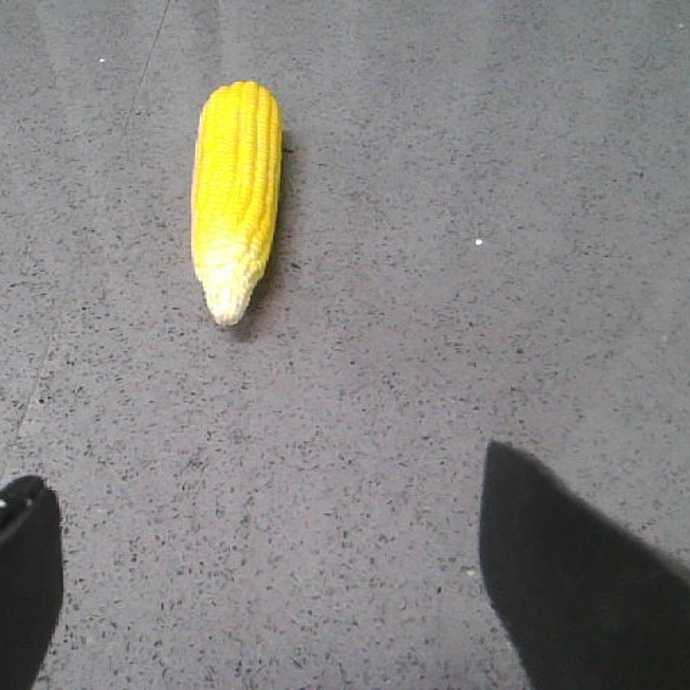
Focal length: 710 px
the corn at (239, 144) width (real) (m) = 0.05
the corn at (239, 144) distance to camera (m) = 0.39
